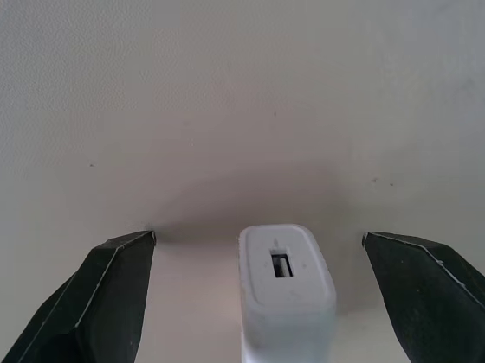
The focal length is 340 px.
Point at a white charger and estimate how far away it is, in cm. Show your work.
Location: (285, 298)
Opposite edges: (241, 314), (334, 312)
Size in pixels = sqrt((334 - 241)^2 + (314 - 312)^2) = 93 px
Real size: about 2.1 cm
Distance from the camera = focal length * real size / size in pixels = 340 * 2.1 / 93 = 7.7 cm
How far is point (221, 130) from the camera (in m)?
0.095
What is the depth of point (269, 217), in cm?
10.7
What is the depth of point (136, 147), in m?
0.097
